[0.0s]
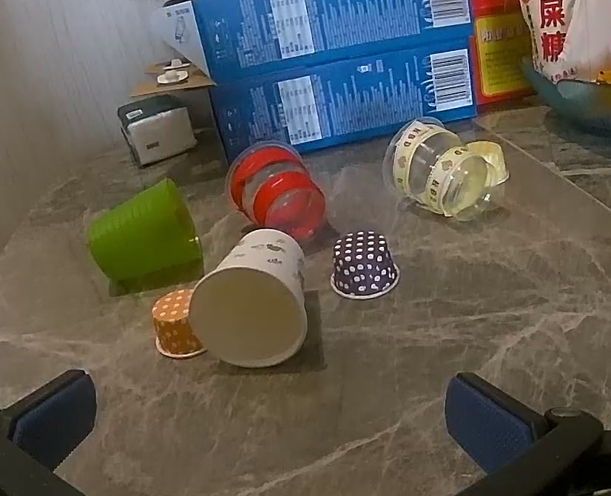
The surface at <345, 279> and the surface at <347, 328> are 41 mm apart.
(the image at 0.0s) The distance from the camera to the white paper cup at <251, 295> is 318 mm.
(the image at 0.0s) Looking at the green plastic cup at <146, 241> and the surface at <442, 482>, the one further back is the green plastic cup at <146, 241>.
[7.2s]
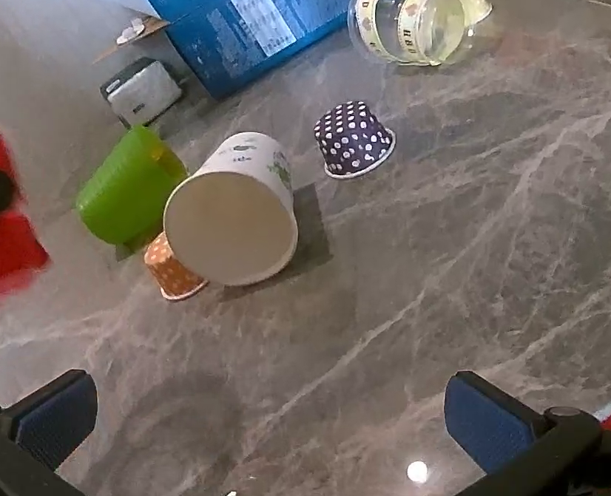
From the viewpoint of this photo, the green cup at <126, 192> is 407 mm away.
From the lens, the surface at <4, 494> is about 61 mm away.
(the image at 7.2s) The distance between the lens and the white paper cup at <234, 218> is 285 mm.
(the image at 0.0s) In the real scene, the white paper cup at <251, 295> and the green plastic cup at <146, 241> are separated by 157 mm, point to point.
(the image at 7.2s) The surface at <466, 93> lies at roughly 339 mm from the camera.
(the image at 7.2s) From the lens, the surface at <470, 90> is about 340 mm away.
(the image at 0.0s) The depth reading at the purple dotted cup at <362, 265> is 377 mm.
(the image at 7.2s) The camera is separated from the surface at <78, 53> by 756 mm.
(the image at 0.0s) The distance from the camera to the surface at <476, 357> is 311 mm.
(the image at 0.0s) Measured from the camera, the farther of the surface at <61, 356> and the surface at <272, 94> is the surface at <272, 94>.
